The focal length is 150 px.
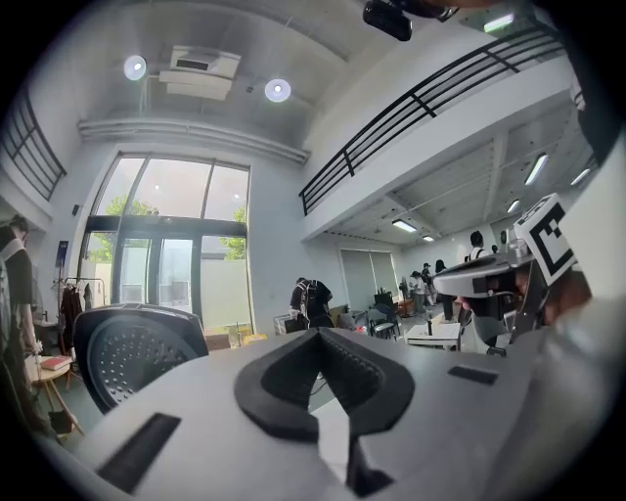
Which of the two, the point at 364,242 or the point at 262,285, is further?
the point at 364,242

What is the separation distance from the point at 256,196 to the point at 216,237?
123.5 cm

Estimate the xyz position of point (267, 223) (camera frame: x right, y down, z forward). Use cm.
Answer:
(-103.2, -64.5, 301.2)

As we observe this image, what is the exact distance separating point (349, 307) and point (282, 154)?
4.360 metres

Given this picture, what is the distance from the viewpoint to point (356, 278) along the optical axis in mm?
4132

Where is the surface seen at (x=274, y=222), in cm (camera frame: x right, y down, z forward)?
(-90.9, -68.2, 310.4)

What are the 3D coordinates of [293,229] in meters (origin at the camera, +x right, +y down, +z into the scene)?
(-0.509, -0.560, 3.320)

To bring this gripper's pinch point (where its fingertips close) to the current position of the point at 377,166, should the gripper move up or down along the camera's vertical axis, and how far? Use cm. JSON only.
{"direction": "up", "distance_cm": 121.8}

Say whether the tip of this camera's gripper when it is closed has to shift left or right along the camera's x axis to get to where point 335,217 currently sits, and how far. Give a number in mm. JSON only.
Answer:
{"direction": "right", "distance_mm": 325}

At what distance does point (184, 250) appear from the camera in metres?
2.165

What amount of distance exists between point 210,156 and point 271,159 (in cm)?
155.3

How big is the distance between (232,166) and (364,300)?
16.572 feet

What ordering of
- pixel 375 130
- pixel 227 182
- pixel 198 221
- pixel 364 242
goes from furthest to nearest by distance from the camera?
1. pixel 364 242
2. pixel 227 182
3. pixel 198 221
4. pixel 375 130

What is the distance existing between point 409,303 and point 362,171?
15.689 ft

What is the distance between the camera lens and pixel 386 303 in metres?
3.847

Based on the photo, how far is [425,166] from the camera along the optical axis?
130.9cm

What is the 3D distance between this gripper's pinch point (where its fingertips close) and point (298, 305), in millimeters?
1878

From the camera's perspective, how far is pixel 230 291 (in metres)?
2.480

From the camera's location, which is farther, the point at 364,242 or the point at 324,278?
the point at 364,242

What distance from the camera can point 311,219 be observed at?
118.30 inches

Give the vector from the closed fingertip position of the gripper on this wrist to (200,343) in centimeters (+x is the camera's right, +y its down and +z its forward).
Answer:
(-19.9, 9.5, 7.3)

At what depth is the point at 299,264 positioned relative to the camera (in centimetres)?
317.1

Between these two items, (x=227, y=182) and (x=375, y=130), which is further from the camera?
(x=227, y=182)

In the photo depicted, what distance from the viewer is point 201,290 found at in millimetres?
2185

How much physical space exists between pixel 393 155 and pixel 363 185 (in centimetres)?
57.6

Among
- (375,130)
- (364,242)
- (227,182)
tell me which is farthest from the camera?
(364,242)

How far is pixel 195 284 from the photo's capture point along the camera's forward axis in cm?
214.3
